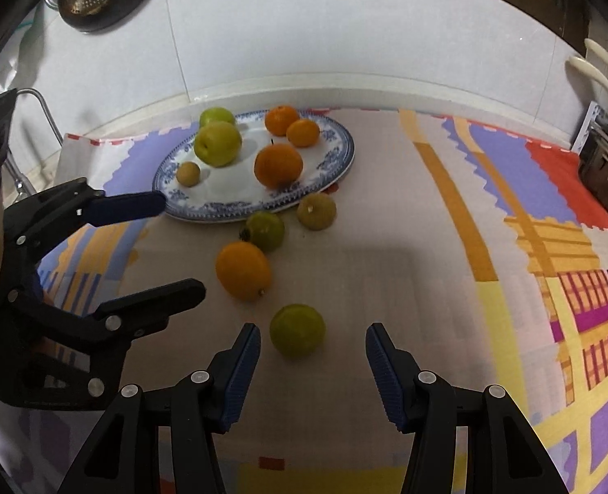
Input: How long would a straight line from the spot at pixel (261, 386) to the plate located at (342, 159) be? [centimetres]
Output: 19.5
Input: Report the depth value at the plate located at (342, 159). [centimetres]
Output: 22.2
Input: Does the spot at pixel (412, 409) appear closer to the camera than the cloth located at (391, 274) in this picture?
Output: yes
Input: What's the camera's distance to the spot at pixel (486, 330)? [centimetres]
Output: 12.7
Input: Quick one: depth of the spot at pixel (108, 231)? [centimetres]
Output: 21.3
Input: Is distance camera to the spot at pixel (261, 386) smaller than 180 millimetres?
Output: yes
